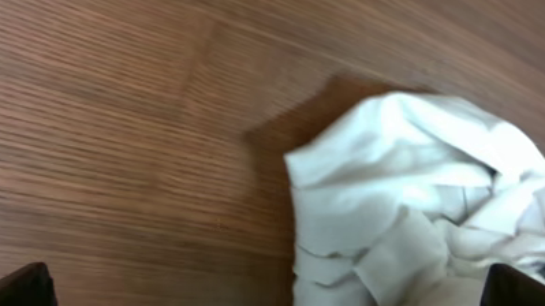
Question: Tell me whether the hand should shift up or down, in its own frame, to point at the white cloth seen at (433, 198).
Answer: Down.

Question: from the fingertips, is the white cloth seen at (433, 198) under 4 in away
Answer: No.

